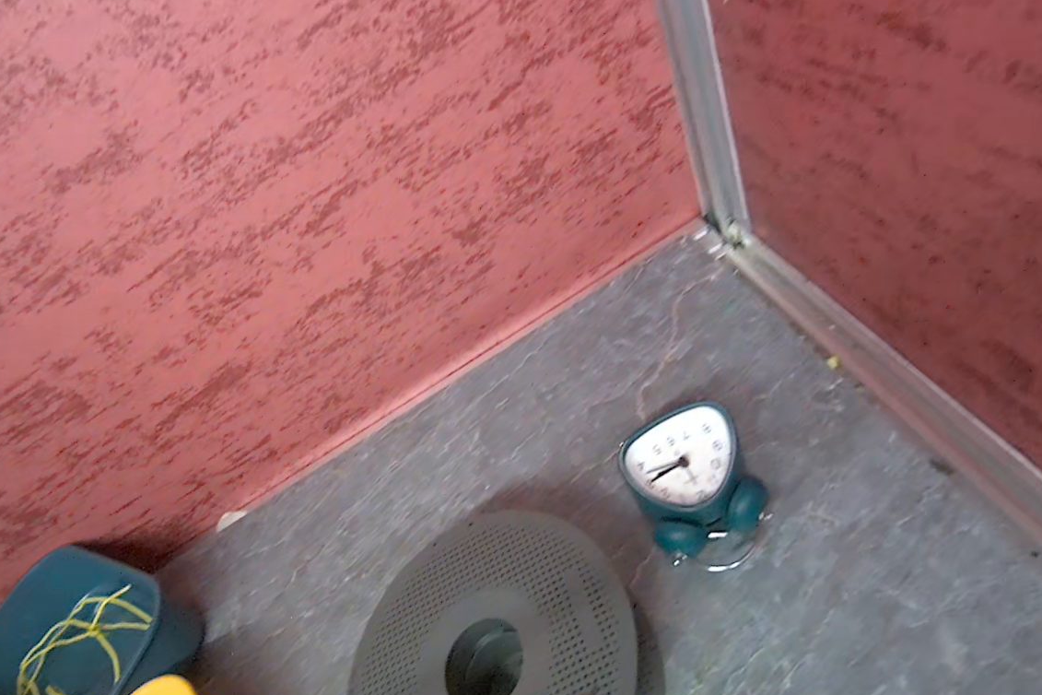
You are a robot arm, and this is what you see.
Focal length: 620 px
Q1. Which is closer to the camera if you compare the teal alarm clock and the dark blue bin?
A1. the teal alarm clock

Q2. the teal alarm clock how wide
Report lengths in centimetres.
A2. about 7.1 cm

